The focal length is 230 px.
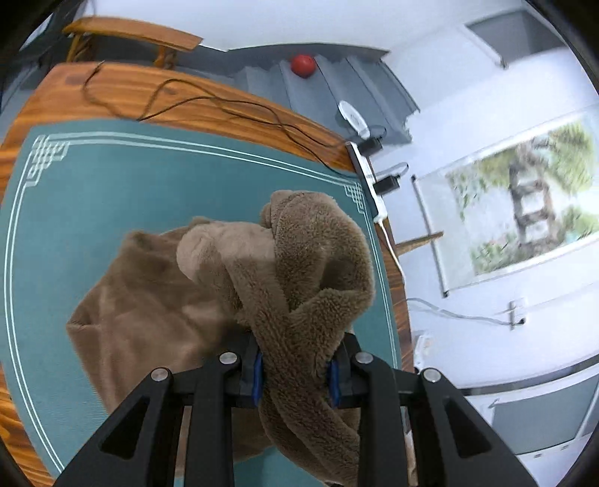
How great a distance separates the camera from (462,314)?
1.099m

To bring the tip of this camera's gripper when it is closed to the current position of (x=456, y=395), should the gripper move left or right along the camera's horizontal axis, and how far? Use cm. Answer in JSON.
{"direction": "right", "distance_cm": 5.3}

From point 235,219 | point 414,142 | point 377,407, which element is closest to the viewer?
point 377,407

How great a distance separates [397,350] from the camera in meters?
0.556

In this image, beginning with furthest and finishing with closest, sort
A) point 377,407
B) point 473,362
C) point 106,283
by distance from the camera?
point 473,362
point 106,283
point 377,407

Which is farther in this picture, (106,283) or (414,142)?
(414,142)

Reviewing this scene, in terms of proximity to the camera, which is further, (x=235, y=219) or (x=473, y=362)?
(x=473, y=362)

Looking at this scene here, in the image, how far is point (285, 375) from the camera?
0.083 metres

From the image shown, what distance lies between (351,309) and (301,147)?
505 millimetres

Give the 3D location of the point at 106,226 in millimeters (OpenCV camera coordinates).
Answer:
(-241, -38, 219)

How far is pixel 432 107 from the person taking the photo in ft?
3.769

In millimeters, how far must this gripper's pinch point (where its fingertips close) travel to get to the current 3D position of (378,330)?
462

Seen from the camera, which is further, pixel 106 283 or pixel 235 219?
pixel 235 219

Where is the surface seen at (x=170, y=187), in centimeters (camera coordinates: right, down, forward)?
(-18.2, -9.9, 29.0)

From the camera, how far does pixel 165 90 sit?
310 millimetres

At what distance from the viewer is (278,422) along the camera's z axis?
3.37 inches

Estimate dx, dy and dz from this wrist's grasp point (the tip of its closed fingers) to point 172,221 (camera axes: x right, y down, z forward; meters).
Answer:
(-0.170, -0.081, 0.152)

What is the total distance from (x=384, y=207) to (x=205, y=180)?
1.691 feet

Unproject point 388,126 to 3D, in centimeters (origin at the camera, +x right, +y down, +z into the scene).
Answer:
(60.0, -83.6, 124.1)

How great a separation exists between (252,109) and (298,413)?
1.786ft

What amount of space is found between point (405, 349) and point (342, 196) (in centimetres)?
47.7

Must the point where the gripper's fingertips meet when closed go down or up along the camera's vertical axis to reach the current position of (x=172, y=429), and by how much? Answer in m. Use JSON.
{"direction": "down", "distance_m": 0.022}

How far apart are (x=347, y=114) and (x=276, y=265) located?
1422 mm

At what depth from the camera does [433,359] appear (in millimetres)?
1216

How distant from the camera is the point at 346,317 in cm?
9.0

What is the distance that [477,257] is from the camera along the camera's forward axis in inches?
40.76

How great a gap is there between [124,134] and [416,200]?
1.517 meters
